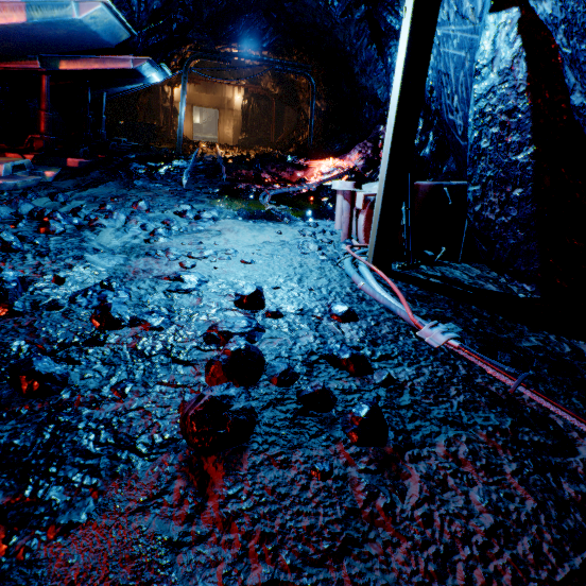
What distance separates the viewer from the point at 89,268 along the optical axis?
246 centimetres

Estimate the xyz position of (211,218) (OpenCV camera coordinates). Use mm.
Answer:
(-1093, -999, 4487)

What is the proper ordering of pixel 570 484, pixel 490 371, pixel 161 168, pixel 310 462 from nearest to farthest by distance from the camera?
pixel 310 462
pixel 570 484
pixel 490 371
pixel 161 168

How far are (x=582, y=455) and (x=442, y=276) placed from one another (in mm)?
2079

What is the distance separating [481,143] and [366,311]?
1.79 m

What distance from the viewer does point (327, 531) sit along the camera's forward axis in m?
1.03

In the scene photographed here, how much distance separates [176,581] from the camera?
2.80ft

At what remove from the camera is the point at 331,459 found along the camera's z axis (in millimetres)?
1282

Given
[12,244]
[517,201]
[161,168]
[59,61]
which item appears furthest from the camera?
[161,168]

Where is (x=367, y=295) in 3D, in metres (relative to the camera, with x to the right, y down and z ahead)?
(0.57, 0.02, 2.67)

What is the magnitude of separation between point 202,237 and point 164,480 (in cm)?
294

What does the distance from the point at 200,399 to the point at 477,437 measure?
119 cm

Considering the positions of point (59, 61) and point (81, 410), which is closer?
point (81, 410)

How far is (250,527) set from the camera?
1.00m

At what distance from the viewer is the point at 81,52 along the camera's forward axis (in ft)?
20.2

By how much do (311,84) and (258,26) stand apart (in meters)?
3.27

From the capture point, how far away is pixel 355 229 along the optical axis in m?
4.18

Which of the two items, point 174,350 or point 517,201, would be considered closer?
point 174,350

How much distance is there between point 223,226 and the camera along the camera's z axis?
4.27m

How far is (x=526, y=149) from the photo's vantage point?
104 inches

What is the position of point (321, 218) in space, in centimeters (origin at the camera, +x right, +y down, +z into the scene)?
(45, -123, 564)

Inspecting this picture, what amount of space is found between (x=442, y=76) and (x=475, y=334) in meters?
3.86
